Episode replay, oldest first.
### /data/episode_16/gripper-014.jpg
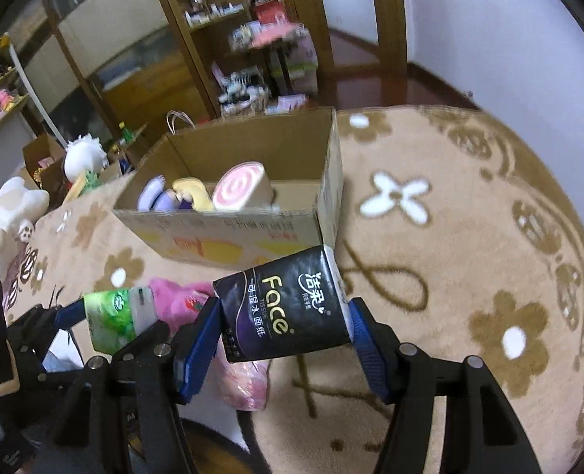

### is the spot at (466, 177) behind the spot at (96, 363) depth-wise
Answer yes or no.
yes

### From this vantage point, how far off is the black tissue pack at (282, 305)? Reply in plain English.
That's 10.4 cm.

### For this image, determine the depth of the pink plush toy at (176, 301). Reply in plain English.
Somewhere near 22.1 cm.

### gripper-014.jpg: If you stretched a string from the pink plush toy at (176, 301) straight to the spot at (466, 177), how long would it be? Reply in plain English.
39.1 cm or so.

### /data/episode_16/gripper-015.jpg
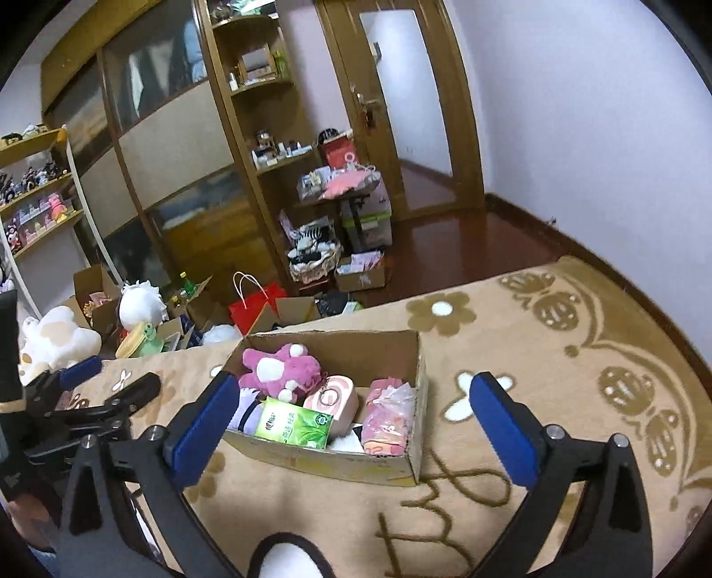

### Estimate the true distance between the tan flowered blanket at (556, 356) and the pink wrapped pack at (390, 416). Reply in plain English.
Somewhere around 25.1 cm.

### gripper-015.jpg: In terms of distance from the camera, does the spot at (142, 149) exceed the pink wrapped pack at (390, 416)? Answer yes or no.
yes

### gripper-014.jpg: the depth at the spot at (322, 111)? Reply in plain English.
The depth is 23.1 cm.

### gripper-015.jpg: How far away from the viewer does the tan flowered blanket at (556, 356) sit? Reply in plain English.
Approximately 30.1 cm.

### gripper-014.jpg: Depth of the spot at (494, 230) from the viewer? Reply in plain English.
21.7 cm.

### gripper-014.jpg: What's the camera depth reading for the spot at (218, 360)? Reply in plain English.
Maybe 21.0 cm.

